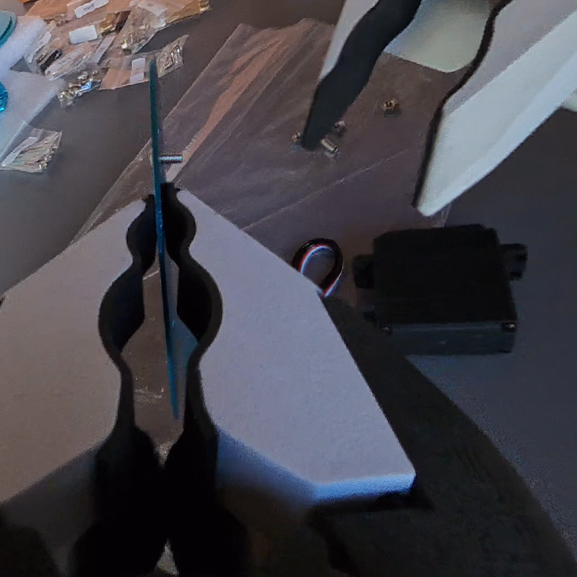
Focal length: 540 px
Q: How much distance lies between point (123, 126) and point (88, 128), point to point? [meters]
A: It comes to 0.030 m.
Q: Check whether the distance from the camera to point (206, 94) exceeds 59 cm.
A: no
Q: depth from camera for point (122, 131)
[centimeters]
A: Roughly 32.2 cm from the viewpoint.
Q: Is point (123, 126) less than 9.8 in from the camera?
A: no
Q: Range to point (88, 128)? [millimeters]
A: That's 335 mm.
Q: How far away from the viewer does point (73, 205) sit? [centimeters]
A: Roughly 29.7 cm.
